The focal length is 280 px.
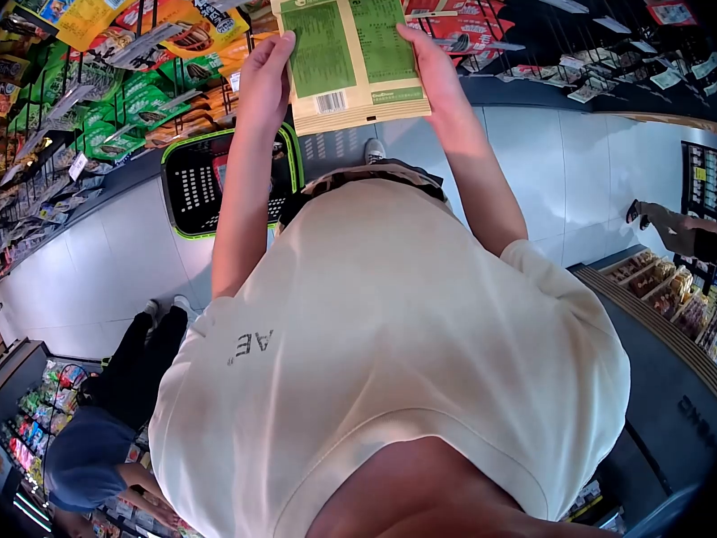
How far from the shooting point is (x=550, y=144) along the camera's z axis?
3.966 feet

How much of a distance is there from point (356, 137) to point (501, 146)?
83.3 cm

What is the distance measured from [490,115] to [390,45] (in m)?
1.27

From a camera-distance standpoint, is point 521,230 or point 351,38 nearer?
point 351,38

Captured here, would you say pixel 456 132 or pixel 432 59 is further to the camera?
pixel 456 132

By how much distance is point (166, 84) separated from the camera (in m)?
0.51

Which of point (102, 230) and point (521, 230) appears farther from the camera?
point (102, 230)

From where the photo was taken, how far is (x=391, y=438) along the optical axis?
4.64 inches

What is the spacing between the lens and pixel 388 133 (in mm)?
1187

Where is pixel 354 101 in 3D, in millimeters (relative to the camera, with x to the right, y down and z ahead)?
(-2, -178, 255)

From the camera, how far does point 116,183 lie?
1123 millimetres

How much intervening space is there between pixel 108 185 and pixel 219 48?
51.92 inches

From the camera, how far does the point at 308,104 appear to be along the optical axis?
0.25m

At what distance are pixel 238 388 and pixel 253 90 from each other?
27.5 centimetres

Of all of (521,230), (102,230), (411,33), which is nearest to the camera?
(411,33)

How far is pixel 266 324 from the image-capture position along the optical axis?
0.19m

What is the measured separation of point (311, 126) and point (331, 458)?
29.8 centimetres

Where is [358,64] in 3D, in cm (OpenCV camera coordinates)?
(0.3, -21.1, 22.7)

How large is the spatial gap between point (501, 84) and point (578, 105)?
2.060 feet

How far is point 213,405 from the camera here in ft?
0.50

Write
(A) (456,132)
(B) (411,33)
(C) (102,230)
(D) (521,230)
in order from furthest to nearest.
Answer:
(C) (102,230)
(D) (521,230)
(A) (456,132)
(B) (411,33)

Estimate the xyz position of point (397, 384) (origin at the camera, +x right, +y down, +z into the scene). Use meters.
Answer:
(0.023, 0.066, 0.147)

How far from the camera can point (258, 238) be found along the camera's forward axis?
0.33m
